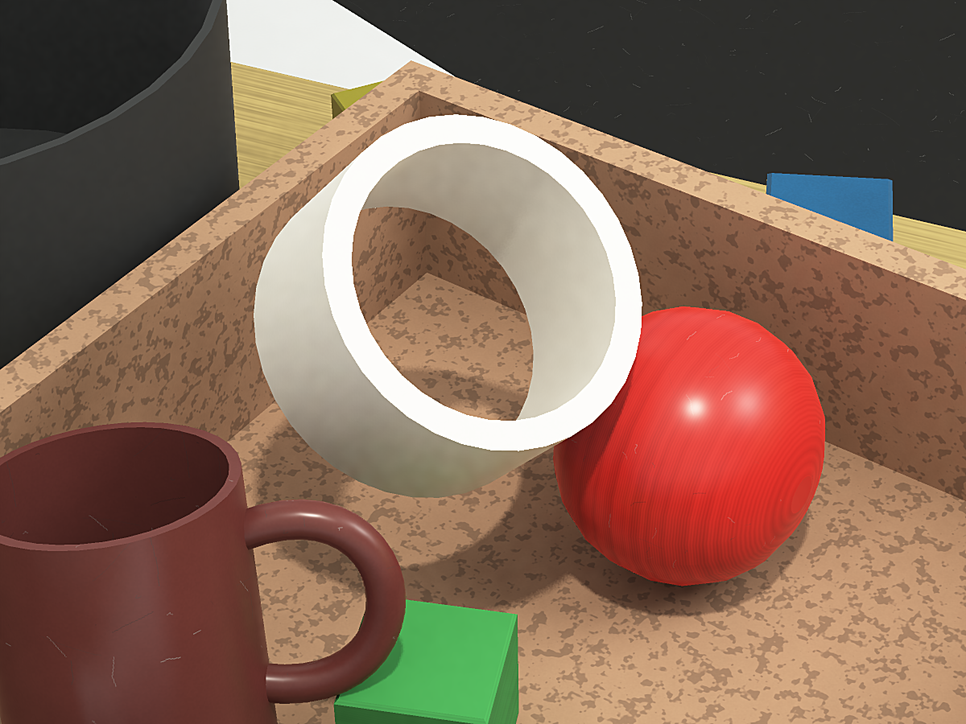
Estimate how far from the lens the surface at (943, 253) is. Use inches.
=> About 33 inches
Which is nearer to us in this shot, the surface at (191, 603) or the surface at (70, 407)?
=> The surface at (191, 603)
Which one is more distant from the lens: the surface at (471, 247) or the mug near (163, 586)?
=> The surface at (471, 247)
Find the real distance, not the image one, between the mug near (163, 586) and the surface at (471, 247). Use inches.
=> About 10 inches
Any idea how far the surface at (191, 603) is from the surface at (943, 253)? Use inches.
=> About 14 inches
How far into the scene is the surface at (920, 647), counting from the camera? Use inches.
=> About 27 inches
